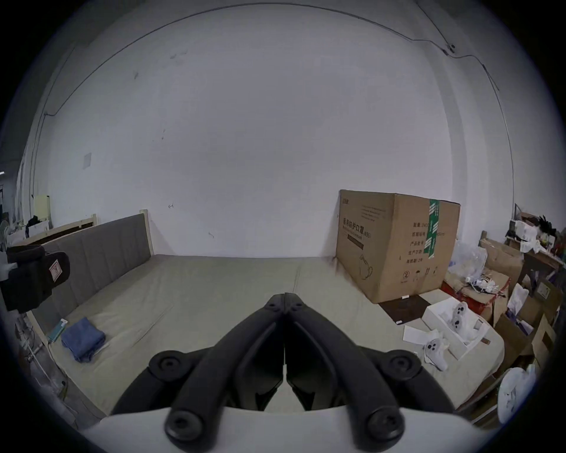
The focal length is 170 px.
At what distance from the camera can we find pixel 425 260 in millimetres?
605

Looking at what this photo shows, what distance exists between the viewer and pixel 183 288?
0.739 meters

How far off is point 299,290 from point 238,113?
3.926 ft

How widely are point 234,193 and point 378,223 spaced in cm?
89.6

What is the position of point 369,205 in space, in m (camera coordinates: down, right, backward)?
(-0.107, 0.423, -0.751)

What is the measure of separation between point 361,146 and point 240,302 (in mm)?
1259

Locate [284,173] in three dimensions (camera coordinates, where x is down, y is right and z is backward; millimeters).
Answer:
(-358, 11, -1096)

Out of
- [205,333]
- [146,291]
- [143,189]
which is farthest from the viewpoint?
[143,189]

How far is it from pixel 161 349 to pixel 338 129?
4.971 ft

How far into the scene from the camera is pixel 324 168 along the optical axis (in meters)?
1.096

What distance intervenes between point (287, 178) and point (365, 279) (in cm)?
78.9

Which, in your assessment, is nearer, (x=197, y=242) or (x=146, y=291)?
(x=146, y=291)

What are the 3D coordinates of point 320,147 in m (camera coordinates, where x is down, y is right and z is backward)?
(-0.551, 0.258, -1.060)

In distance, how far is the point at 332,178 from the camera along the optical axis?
111.3 centimetres

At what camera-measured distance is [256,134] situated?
1025mm

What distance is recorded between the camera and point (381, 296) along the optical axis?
0.641m

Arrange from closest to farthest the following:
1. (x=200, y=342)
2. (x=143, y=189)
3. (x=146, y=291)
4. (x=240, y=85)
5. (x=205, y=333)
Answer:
(x=200, y=342) < (x=205, y=333) < (x=146, y=291) < (x=240, y=85) < (x=143, y=189)

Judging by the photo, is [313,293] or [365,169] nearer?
[313,293]

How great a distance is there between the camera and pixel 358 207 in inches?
34.51

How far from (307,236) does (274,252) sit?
0.269 m

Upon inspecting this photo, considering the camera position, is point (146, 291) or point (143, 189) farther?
point (143, 189)

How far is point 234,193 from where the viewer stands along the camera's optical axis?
1.106m

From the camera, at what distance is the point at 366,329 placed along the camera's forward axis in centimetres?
49.7
